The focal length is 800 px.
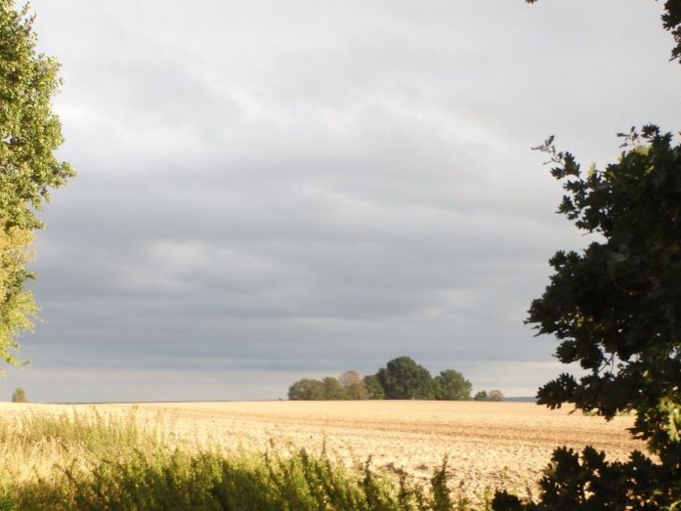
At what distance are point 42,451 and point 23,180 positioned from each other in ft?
21.3

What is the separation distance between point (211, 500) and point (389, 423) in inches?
1226

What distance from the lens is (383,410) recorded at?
55.7m

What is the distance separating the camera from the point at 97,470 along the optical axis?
11.2m

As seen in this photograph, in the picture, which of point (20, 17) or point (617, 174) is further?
point (20, 17)

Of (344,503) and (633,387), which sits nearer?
(633,387)

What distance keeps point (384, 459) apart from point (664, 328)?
15807mm

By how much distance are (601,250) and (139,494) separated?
7.73m

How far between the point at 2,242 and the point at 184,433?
13255mm

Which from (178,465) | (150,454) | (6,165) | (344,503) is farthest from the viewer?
(6,165)

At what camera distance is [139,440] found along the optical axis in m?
14.8

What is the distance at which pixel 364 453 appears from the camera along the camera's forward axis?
20680 millimetres

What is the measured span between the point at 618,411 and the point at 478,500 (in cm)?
742

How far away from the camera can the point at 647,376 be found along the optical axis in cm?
351

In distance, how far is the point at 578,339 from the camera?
3.96 metres

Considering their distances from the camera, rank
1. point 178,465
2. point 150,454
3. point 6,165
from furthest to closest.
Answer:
point 6,165
point 150,454
point 178,465

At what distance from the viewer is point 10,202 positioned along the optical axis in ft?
55.9

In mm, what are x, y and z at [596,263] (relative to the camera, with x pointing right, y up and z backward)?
(1211, -39, -3863)

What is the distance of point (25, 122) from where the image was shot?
16.3 m

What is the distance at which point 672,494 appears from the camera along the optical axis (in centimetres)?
357

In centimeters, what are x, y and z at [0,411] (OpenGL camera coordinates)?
(-947, -435, -2183)

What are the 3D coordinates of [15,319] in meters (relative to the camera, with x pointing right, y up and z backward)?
(-13.84, -2.70, -33.46)

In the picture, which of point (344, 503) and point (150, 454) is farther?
point (150, 454)
